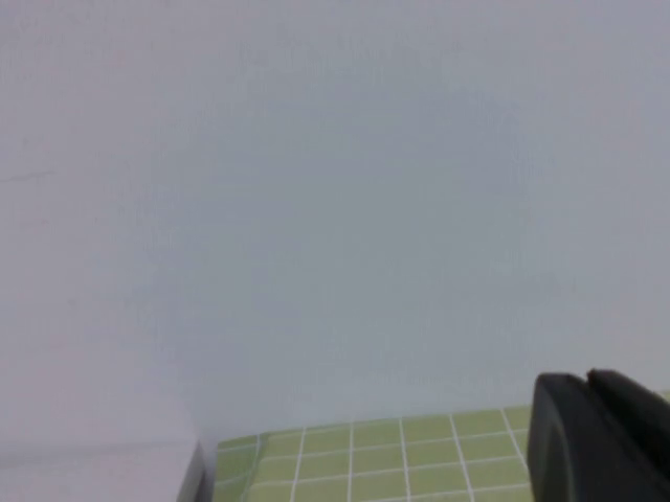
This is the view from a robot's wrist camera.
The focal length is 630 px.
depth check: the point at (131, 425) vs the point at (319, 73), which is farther point at (131, 425)
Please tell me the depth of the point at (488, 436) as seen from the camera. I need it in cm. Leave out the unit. 54.0
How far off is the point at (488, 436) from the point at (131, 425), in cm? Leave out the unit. 33.4
